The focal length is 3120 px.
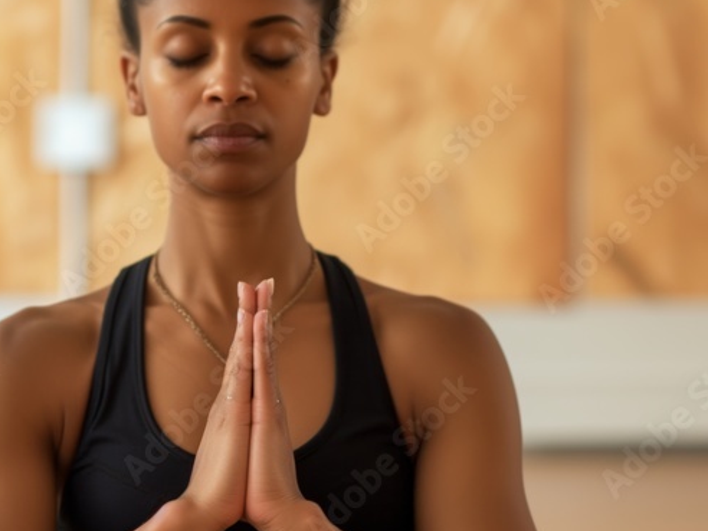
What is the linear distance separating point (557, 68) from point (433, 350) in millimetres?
6488

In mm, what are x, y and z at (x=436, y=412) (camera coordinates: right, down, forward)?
(75, 134, 2851)

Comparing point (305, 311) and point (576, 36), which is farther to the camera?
point (576, 36)

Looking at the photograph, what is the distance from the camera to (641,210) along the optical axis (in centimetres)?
934

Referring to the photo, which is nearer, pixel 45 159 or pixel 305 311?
pixel 305 311

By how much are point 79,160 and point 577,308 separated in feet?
5.10

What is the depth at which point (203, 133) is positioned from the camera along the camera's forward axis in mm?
2845

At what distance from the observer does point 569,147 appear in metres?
9.36

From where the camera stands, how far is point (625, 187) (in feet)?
30.6

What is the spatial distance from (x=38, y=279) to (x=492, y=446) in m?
6.50

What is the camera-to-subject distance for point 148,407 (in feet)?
9.22

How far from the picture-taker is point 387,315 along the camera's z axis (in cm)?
297

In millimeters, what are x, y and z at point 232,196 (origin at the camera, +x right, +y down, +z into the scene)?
(-114, -65, 2927)

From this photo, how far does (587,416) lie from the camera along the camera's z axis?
9.32 meters

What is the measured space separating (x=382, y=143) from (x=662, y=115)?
859 mm

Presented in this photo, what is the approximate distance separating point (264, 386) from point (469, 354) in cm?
30

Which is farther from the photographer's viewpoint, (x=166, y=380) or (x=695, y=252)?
(x=695, y=252)

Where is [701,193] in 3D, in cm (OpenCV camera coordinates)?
(104, -22, 939)

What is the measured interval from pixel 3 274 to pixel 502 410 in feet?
21.2

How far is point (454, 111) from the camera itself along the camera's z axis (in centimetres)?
926

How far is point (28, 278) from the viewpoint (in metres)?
9.24
